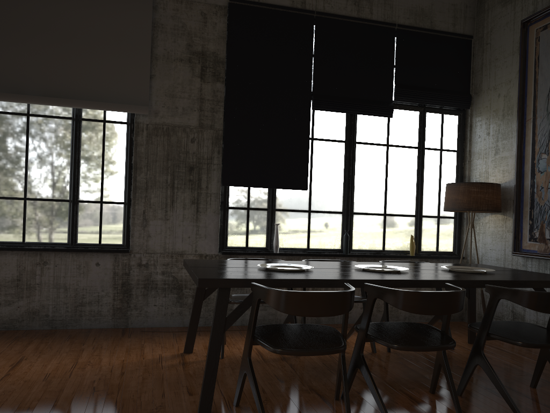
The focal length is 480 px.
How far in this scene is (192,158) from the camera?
628 centimetres

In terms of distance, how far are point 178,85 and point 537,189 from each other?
4771 millimetres

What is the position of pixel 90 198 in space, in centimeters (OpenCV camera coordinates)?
(-235, -30, 607)

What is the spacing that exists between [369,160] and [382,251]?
4.47 feet

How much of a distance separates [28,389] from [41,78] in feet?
12.2

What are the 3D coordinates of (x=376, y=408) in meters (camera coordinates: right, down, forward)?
(0.80, 1.47, 3.74)

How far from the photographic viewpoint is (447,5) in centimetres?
723

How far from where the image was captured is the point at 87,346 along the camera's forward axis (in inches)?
205

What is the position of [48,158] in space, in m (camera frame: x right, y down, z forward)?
(-2.82, -0.79, 5.94)

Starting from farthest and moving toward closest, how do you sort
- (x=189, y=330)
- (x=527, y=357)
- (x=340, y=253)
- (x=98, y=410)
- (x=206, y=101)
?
(x=340, y=253) > (x=206, y=101) > (x=527, y=357) > (x=189, y=330) > (x=98, y=410)

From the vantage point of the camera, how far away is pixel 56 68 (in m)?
5.82

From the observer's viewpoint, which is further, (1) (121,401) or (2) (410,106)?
(2) (410,106)

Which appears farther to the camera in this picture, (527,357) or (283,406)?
(527,357)

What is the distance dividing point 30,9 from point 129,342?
13.6ft

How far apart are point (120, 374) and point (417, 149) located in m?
5.23

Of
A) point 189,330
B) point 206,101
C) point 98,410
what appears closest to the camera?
point 98,410

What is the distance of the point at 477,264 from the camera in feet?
19.1

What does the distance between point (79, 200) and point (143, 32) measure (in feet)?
7.50

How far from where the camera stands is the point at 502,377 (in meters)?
4.67

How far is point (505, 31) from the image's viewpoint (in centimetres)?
673

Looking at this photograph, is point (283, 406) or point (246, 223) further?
point (246, 223)

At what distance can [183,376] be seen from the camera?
4.33m

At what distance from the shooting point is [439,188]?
7.34 metres
